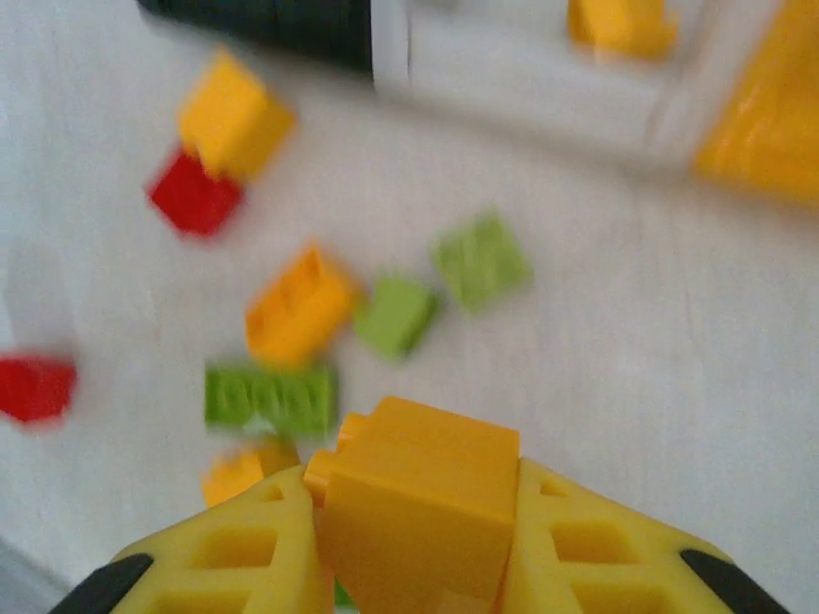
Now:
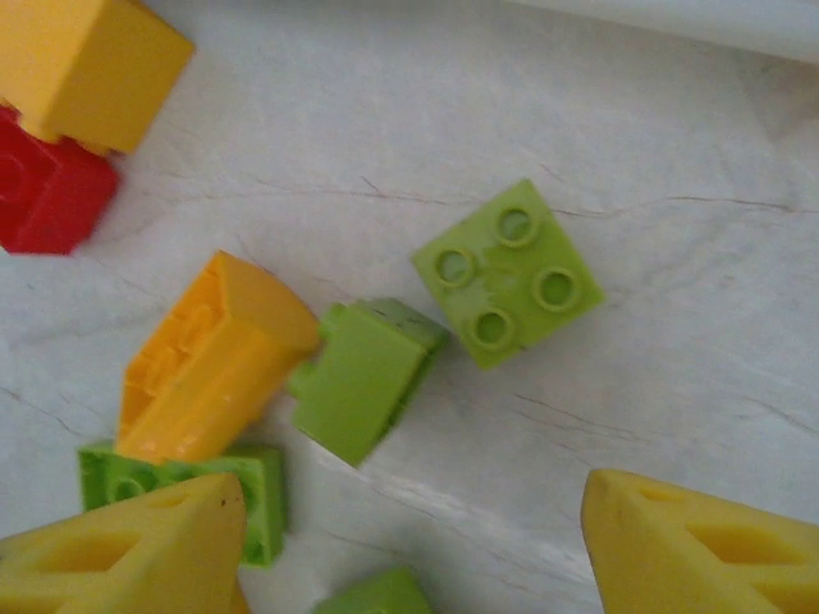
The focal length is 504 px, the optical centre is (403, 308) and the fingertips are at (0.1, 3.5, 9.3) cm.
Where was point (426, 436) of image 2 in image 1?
[429, 355]
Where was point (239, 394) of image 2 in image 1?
[322, 322]
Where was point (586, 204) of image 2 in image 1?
[529, 225]
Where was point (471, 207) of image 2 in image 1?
[464, 224]
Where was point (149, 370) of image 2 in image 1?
[260, 310]
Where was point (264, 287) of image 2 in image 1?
[338, 261]
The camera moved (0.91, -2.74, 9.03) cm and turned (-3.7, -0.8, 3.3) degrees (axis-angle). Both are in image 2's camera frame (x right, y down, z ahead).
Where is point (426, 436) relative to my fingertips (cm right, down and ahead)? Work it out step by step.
Same point in image 1: (429, 355)
Lens distortion: small
With the camera's turn undone = (429, 355) rotated by (3.7, 0.8, -3.3) degrees = (438, 321)
Disparity in y = 321 - 436 = -115 px
Pixels from centre = 321 - 308 = 13 px
Depth = (focal length * move down - pixels from centre * move ahead) / disparity = (504 * (-2.74) - 13 * 9.03) / (-115) = (-1380.96 - 117.39) / (-115) = -1498.35 / (-115) = 13.0 cm
Right of the camera = (x - centre x) * depth / focal length = (426 - 403) * 13.0 / 504 = 0.6 cm
Down from the camera = (y - centre y) * depth / focal length = (436 - 308) * 13.0 / 504 = 3.3 cm
Offset = (right, down, depth) - fingertips = (0.6, 3.3, 13.0) - (0.1, 3.5, 9.3) = (0.5, -0.2, 3.7) cm
If I closed now, would that point be between the fingertips? no
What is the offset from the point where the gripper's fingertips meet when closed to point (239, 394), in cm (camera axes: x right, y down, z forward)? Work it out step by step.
Same point in image 1: (322, 322)
Lens distortion: small
With the camera's turn undone = (322, 322) rotated by (3.7, 0.8, -3.3) degrees = (329, 294)
Disparity in y = 294 - 394 = -100 px
Pixels from centre = 294 - 308 = -14 px
Depth = (focal length * move down - pixels from centre * move ahead) / disparity = (504 * (-2.74) - (-14) * 9.03) / (-100) = (-1380.96 - (-126.42)) / (-100) = -1254.54 / (-100) = 12.5 cm
Right of the camera = (x - centre x) * depth / focal length = (239 - 403) * 12.5 / 504 = -4.1 cm
Down from the camera = (y - centre y) * depth / focal length = (394 - 308) * 12.5 / 504 = 2.1 cm
Offset = (right, down, depth) - fingertips = (-4.1, 2.1, 12.5) - (0.1, 3.5, 9.3) = (-4.2, -1.4, 3.2) cm
If I closed now, would that point be between the fingertips? no
